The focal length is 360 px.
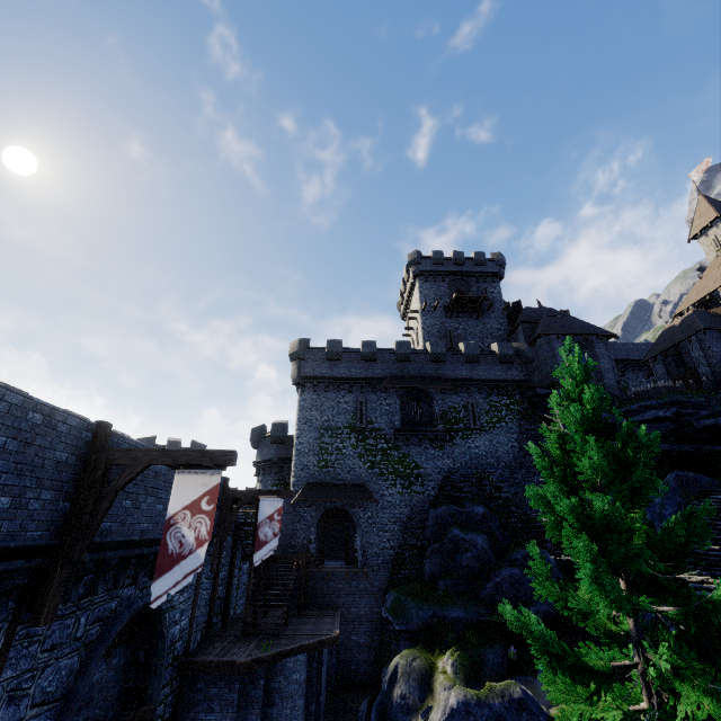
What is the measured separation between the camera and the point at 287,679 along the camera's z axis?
1509cm

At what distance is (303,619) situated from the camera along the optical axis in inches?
816

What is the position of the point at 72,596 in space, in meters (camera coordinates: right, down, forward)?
(-6.69, 5.48, 8.38)

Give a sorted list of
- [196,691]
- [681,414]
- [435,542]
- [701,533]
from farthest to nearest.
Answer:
[681,414] > [435,542] > [196,691] > [701,533]

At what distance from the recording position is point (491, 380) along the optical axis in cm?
3091

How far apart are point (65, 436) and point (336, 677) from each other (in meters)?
23.8

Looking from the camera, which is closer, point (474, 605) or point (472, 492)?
point (474, 605)

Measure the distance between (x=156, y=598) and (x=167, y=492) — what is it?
5.01m

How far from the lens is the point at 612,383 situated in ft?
102

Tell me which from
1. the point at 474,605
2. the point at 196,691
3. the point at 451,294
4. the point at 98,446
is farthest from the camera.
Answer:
the point at 451,294

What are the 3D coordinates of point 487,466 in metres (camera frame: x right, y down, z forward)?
(9.86, 8.28, 28.05)

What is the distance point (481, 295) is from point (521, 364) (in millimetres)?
12911

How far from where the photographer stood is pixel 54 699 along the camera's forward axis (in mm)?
8117

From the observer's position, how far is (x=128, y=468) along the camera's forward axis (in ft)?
26.8

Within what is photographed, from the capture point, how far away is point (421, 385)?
29688mm

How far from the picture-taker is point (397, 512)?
26.6 metres

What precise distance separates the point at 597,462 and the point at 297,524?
24548mm

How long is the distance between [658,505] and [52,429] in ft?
89.3

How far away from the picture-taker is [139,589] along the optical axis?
11.4 m

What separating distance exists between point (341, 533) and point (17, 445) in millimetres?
28491

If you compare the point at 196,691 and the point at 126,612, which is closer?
the point at 126,612

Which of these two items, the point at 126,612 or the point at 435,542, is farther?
the point at 435,542

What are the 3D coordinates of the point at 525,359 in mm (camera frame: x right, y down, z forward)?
(14421, -49, 31500)
